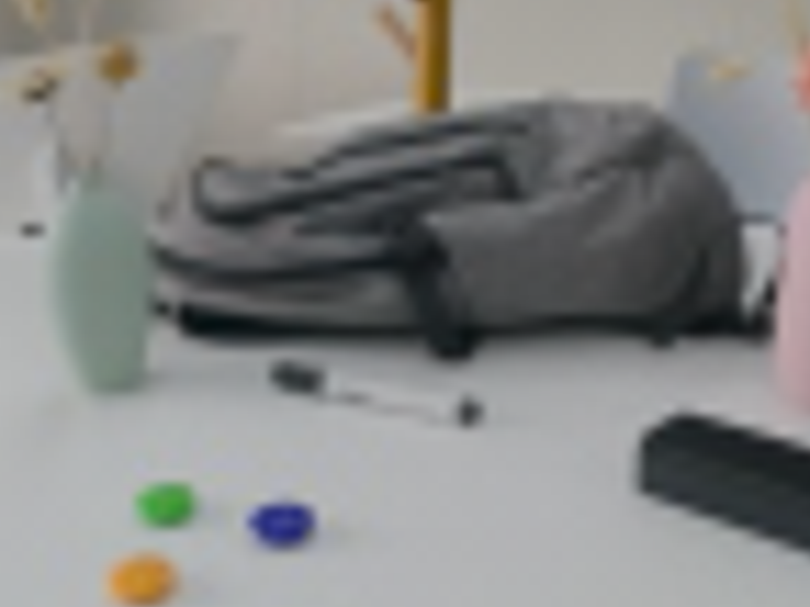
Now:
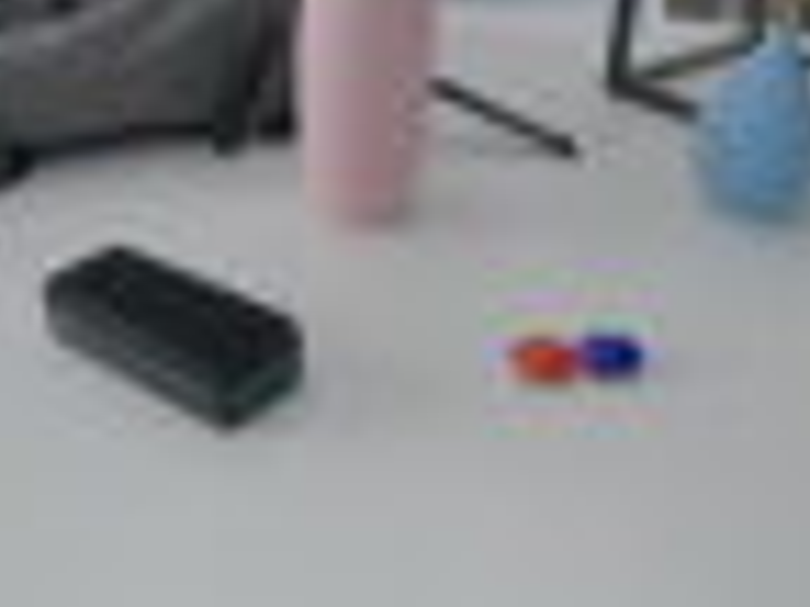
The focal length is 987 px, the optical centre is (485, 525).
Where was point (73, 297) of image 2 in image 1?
[682, 454]
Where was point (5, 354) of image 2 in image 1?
[590, 503]
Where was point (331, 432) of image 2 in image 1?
out of view
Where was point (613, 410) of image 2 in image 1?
out of view
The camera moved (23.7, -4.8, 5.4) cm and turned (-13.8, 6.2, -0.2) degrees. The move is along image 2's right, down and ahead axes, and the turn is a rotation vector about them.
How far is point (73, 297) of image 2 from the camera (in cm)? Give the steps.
Same point in image 1: (682, 454)
Lens distortion: too large to triangulate
Depth by eye ≈ 42.0 cm
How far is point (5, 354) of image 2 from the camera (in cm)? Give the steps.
Same point in image 1: (590, 503)
Lens distortion: too large to triangulate
Depth by eye ≈ 44.2 cm
